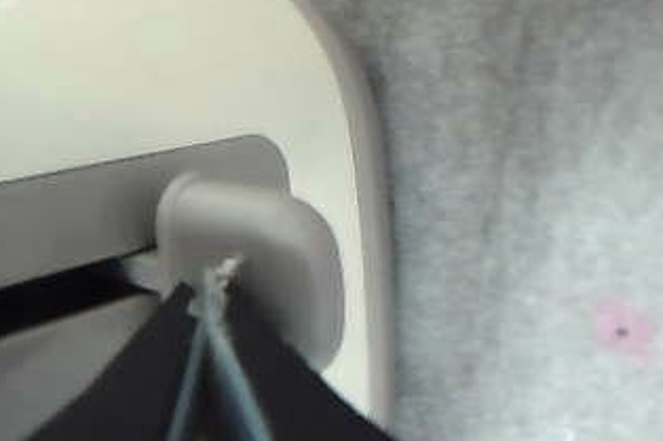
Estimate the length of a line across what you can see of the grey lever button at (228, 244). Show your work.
Actual size ~ 3.2 cm
Edges: (158, 208), (340, 301)
Apparent size = sqrt((340 - 158)**2 + (301 - 208)**2) = 204 px
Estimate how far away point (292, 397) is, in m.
0.10
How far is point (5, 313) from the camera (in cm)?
13.8
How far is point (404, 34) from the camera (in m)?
0.20
